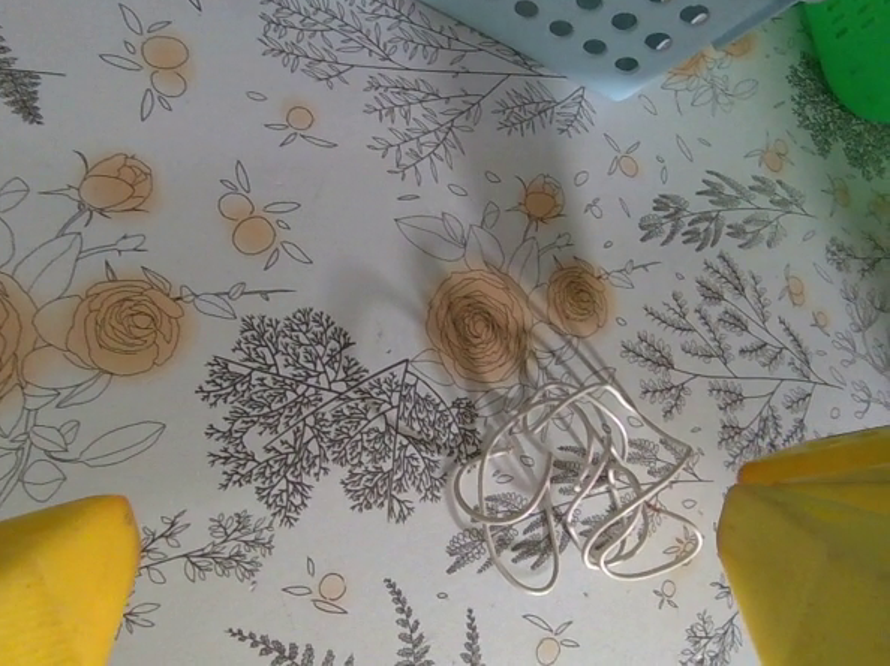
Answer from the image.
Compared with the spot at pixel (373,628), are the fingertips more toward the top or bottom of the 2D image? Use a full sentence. The fingertips are nearer the top of the 2D image than the spot at pixel (373,628).
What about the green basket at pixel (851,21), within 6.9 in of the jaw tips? No
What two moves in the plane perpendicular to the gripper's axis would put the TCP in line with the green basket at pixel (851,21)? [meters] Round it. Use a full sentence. The in-plane displacement from the gripper axis to the green basket at pixel (851,21) amounts to 0.20 m to the right and 0.07 m up.
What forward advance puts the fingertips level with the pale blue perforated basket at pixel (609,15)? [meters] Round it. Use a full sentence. Only counting the approach direction, the pale blue perforated basket at pixel (609,15) is forward of the fingertip plane by 0.15 m.
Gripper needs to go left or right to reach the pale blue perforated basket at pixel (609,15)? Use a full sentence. In the photo, the pale blue perforated basket at pixel (609,15) is found to the right of the gripper.
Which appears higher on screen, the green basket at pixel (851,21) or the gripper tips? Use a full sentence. In the picture, the green basket at pixel (851,21) appears higher than the gripper tips.
